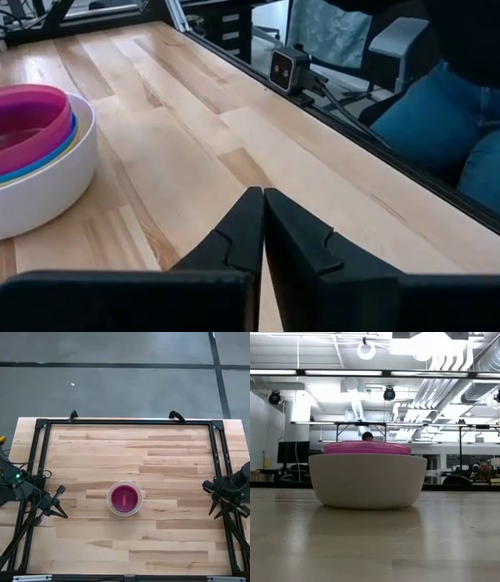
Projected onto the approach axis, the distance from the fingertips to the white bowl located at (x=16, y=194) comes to 0.104 meters.
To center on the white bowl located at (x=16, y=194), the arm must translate left.
